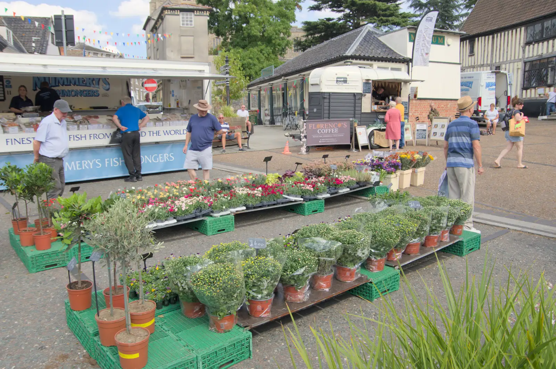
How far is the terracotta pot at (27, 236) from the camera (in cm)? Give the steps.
Edges: (27, 227), (27, 246)
True size ≈ 22.5 cm
Apparent size = 246 - 227 = 19 px
Focal length ≈ 420 px
Depth = focal length × true size / apparent size = 420 × 22.5 / 19 = 497.4 cm
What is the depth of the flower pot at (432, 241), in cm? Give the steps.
Edges: (424, 241), (438, 241)
True size ≈ 16.4 cm
Apparent size = 438 - 424 = 14 px
Depth = focal length × true size / apparent size = 420 × 16.4 / 14 = 492.0 cm
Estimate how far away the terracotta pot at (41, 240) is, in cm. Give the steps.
Edges: (42, 231), (42, 250)
True size ≈ 21.9 cm
Apparent size = 250 - 231 = 19 px
Depth = focal length × true size / apparent size = 420 × 21.9 / 19 = 484.1 cm
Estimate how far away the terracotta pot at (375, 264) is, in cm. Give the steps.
Edges: (366, 265), (384, 264)
True size ≈ 18.4 cm
Apparent size = √((384 - 366)² + (265 - 264)²) = 18 px
Depth = focal length × true size / apparent size = 420 × 18.4 / 18 = 429.3 cm
